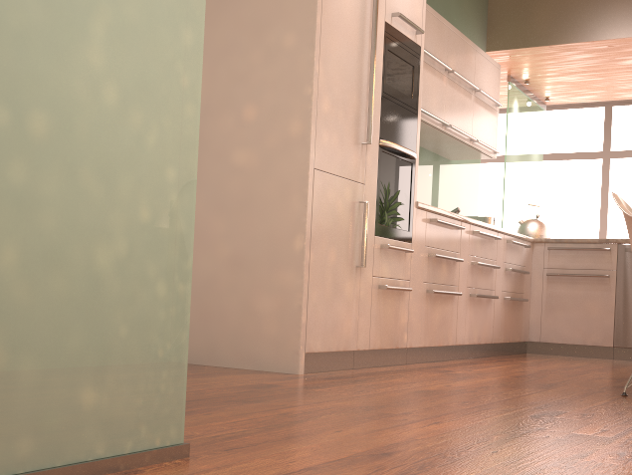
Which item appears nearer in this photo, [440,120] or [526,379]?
[526,379]

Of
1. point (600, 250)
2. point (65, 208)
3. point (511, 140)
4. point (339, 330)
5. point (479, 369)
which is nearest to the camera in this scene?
point (65, 208)

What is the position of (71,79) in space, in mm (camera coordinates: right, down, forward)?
(-399, -257, 1452)

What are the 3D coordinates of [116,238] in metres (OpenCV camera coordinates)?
(-0.35, 0.00, 1.54)

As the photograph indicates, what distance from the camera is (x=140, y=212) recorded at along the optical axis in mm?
1599

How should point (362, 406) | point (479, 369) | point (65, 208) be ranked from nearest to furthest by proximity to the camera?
point (65, 208) < point (362, 406) < point (479, 369)

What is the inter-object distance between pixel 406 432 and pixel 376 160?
7.85 feet

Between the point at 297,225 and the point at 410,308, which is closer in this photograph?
the point at 297,225

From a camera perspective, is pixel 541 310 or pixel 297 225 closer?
pixel 297 225

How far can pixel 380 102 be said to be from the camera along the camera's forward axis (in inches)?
175

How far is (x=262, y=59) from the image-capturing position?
4004mm

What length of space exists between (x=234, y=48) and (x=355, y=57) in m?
0.58

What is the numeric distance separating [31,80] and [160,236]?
0.39 metres

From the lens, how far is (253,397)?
2798mm

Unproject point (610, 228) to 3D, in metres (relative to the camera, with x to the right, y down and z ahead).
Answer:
(3.87, -0.11, 11.56)

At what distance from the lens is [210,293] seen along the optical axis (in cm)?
404

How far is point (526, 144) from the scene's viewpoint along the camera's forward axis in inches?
364

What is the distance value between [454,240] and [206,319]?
6.35 ft

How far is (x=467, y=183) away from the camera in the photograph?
24.9 feet

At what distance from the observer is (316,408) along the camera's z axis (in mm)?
2591

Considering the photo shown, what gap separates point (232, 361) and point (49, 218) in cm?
260

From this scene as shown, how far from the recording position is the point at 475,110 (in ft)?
21.7

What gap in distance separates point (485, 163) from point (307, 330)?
29.9ft
